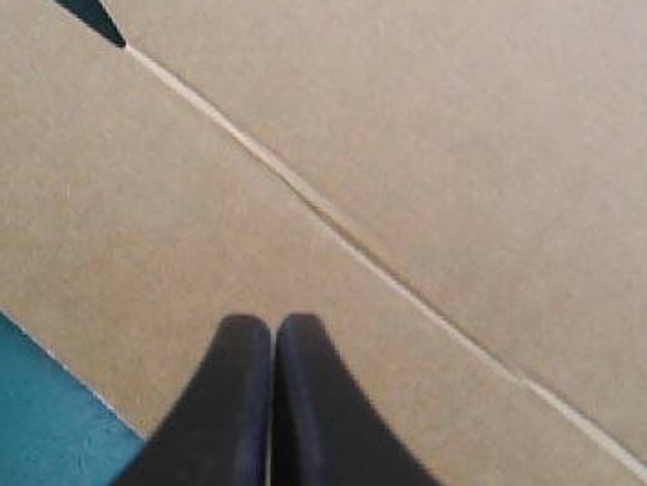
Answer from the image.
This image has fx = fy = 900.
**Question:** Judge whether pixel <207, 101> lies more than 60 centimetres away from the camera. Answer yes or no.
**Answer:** No

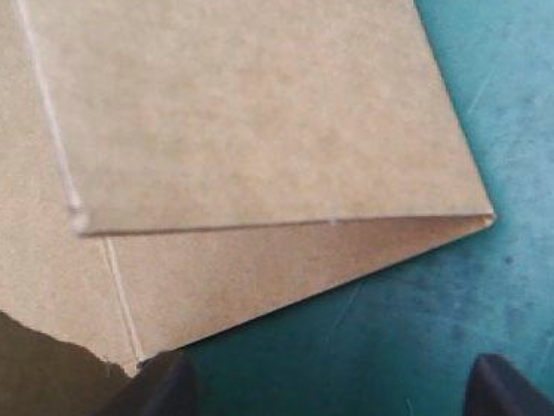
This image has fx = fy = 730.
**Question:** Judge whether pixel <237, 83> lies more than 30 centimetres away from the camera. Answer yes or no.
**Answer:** No

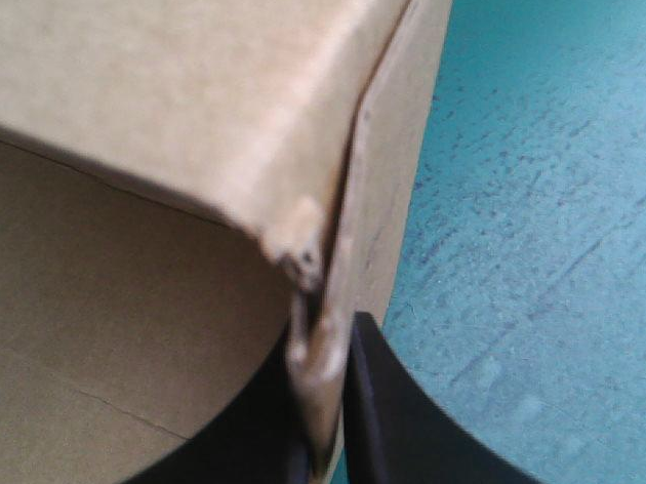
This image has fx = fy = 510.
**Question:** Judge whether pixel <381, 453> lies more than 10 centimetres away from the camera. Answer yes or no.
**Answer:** No

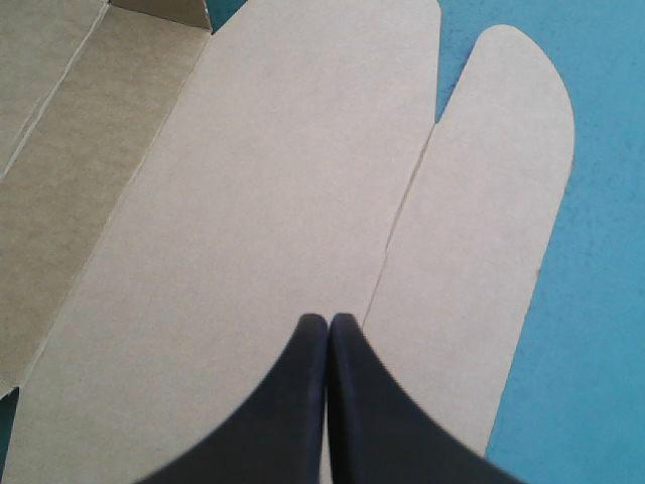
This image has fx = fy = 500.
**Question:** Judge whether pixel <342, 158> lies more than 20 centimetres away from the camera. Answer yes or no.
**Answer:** Yes

